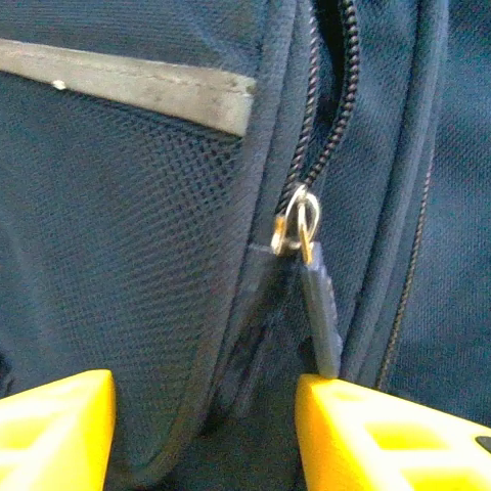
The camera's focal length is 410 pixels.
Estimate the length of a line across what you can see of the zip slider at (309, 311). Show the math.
Physical size ≈ 3.8 cm
Endpoints: (291, 196), (319, 374)
Size in the image = √((319 - 291)² + (374 - 196)²) = 180 px
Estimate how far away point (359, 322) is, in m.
0.091
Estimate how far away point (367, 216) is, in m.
0.090
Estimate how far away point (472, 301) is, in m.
0.106
